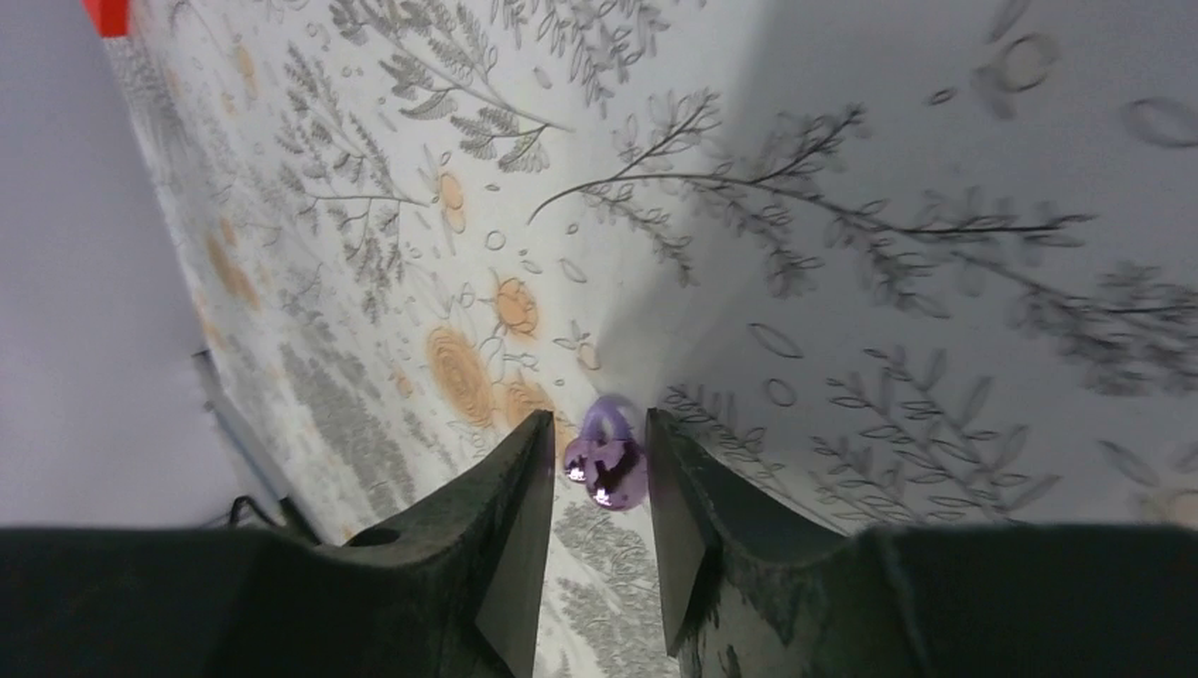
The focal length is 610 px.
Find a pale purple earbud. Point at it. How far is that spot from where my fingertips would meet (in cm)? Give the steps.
Where the fingertips would meet: pixel (601, 421), depth: about 14.9 cm
Pale purple earbud: pixel (608, 459), depth: about 15.7 cm
Forward = object depth - fingertip depth = 15.7 - 14.9 = 0.8 cm
Right of the fingertips: about 0.2 cm
Down from the fingertips: about 1.1 cm
Distance = sqrt(forward^2 + right^2 + down^2) = sqrt(0.8^2 + 0.2^2 + 1.1^2) = 1.4 cm
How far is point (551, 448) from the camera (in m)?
0.139
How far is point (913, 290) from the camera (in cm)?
9.6
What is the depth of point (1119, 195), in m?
0.074
